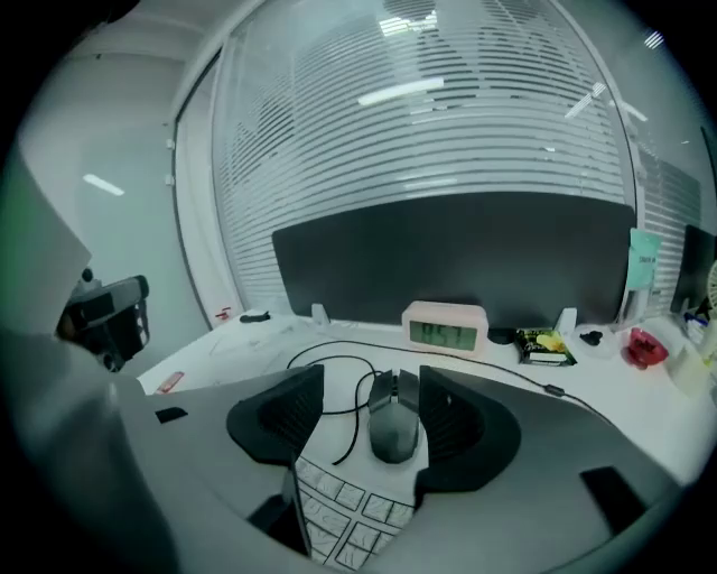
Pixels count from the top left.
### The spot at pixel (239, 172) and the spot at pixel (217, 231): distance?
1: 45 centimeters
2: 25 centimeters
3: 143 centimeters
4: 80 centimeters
2

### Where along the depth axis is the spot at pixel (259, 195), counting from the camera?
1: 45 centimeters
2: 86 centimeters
1

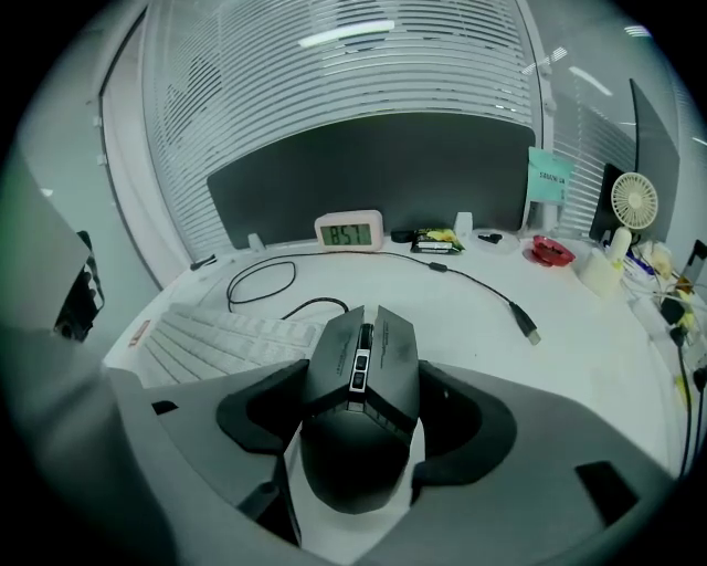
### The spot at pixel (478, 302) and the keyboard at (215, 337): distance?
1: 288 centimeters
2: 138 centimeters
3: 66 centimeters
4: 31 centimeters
4

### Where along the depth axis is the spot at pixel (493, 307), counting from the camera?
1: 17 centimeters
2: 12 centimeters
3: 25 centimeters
1

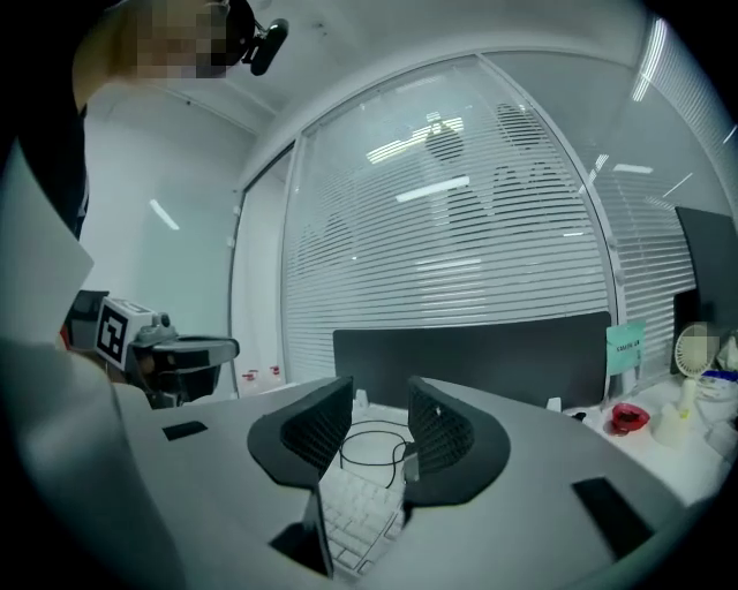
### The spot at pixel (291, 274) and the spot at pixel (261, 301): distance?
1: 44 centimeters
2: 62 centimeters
2

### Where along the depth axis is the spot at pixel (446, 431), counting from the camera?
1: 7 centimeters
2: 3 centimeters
1

